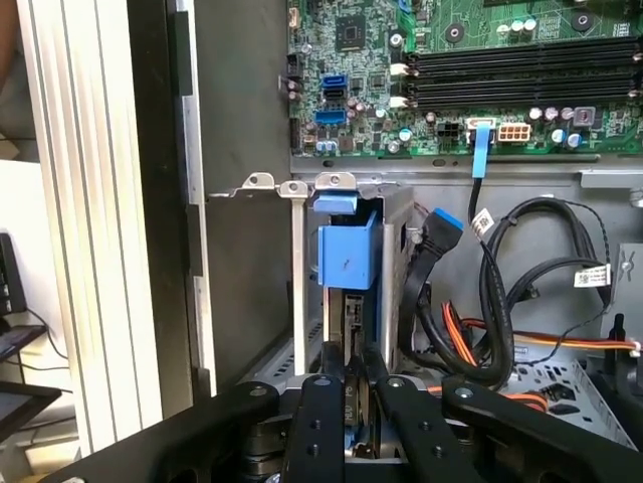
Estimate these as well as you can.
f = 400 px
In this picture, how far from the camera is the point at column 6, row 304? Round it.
Close to 58 centimetres.
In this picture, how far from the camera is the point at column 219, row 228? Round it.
Close to 20 centimetres.
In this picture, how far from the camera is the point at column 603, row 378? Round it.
Close to 25 centimetres.
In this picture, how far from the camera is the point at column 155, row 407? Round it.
Close to 43 centimetres.
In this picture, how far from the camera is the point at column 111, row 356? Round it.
Close to 44 centimetres.
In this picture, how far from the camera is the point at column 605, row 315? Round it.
Close to 23 centimetres.
